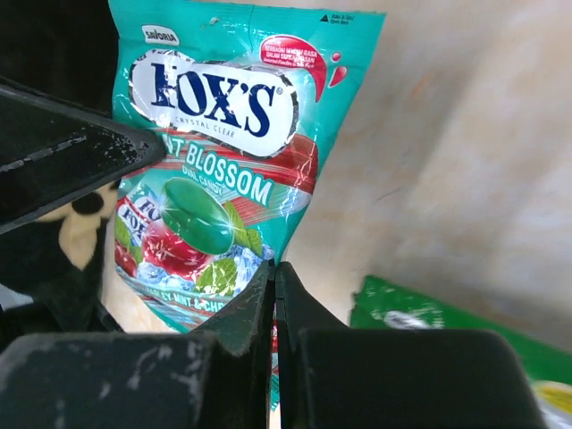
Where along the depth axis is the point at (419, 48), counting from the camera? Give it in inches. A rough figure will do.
8 in

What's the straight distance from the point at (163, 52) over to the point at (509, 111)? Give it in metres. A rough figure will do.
0.18 m

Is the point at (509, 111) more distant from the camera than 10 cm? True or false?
true

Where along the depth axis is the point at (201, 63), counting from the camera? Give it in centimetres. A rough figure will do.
15 cm

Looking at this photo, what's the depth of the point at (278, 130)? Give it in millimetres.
136 mm

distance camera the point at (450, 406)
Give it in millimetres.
30 mm

